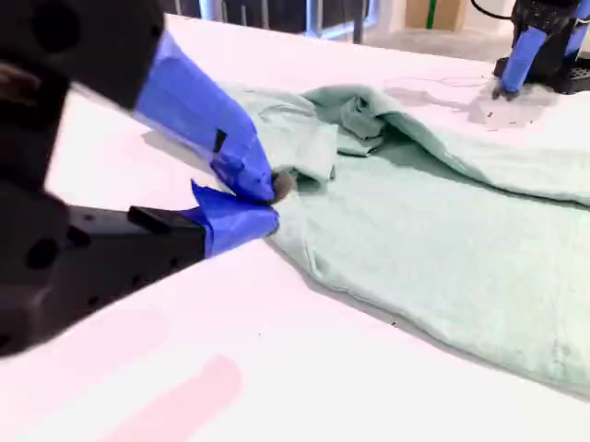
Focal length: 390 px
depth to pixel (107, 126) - 30.9cm
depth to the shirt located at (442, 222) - 21.1cm
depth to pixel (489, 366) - 14.5cm
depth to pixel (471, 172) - 24.7cm
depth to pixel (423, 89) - 42.6cm
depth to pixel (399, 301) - 16.8cm
